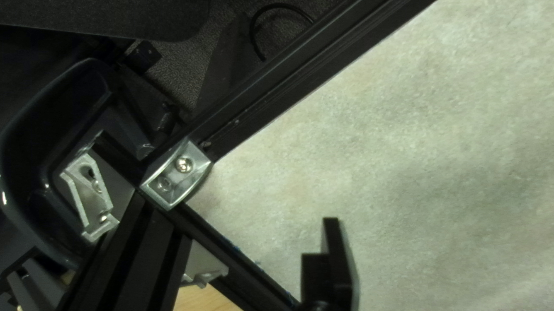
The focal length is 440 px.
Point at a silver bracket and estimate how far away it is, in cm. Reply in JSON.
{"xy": [176, 173], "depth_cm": 22.6}
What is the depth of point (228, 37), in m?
1.043
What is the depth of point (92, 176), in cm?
20.6
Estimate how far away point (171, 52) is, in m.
1.098
